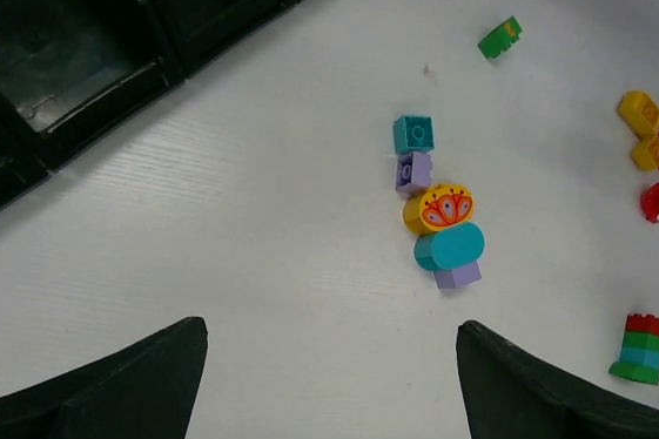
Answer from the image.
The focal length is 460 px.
> Suppose the wrist-camera picture is spun 180 degrees. Of the lone green brick near (x=499, y=36) or the teal brick near (x=414, y=133), which ends up closer to the image's bottom?
the lone green brick
> Would it be wrong to say the gripper is to the right of the lone green brick near (x=499, y=36) in the wrist camera image?
yes
